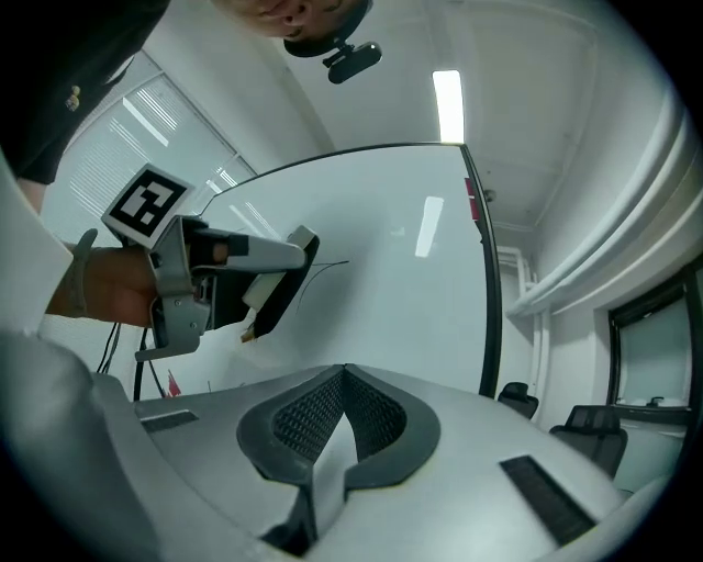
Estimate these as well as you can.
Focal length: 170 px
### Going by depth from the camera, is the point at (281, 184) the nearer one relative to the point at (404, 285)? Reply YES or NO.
NO.

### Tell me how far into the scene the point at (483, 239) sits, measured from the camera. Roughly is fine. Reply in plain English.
Around 209 mm.

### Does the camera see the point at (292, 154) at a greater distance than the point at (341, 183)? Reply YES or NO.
YES.

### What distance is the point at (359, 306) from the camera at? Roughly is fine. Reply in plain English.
Looks like 231 mm.

